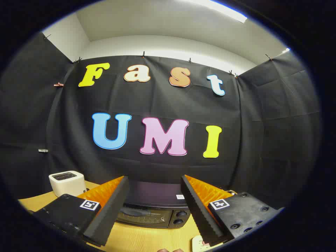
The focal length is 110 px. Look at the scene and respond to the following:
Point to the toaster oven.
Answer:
(154, 209)

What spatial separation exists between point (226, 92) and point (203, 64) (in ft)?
1.62

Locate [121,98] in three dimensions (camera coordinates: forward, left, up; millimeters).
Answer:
(879, 381, 272)

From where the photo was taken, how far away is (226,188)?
0.88 meters

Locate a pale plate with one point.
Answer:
[198, 245]

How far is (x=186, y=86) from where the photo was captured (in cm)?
103.2

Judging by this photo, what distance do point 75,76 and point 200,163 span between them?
1594 millimetres

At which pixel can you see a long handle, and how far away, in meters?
[135, 211], 0.375 meters

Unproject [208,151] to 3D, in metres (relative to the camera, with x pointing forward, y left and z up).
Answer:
(0.917, -0.349, -0.239)

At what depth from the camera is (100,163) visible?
721 mm

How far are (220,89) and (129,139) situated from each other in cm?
108.1

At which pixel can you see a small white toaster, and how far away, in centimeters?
(67, 182), 32.3 centimeters

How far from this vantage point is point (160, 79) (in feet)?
3.25

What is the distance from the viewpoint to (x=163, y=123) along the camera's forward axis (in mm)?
899

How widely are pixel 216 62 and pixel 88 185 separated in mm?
2110

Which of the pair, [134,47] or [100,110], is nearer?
[100,110]

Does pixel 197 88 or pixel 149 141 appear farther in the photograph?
pixel 197 88

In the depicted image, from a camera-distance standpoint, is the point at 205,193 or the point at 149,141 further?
the point at 149,141

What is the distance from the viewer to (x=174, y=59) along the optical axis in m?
1.11

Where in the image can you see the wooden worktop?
(137, 240)

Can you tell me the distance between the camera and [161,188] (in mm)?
445

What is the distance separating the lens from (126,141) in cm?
81.1
